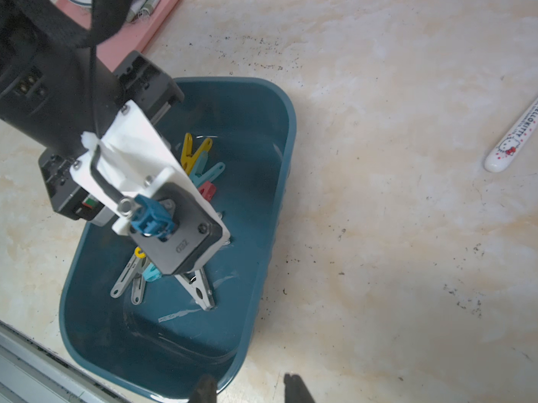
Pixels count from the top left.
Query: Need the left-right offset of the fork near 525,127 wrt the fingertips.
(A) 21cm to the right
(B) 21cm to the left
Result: A
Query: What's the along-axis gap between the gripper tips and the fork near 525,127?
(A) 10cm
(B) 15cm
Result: B
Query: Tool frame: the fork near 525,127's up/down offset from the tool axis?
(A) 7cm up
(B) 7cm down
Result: A
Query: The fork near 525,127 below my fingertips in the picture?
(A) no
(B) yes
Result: A
